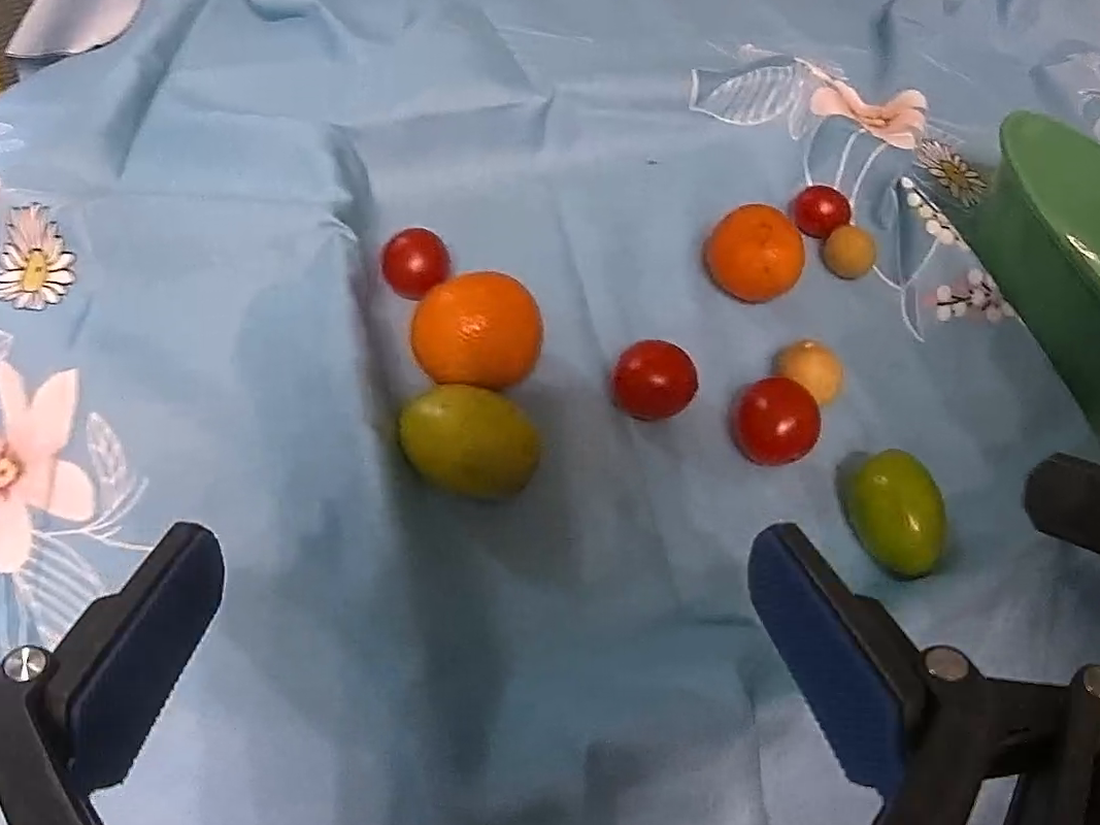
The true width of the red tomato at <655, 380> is 3.1 centimetres.
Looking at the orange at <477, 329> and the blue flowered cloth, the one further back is the orange.
